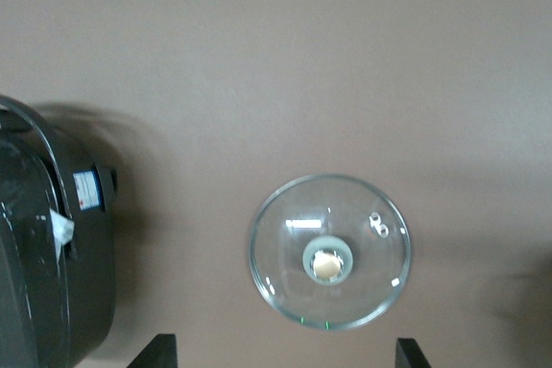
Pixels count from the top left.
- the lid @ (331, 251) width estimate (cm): 24.1
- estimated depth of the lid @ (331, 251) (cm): 52.2
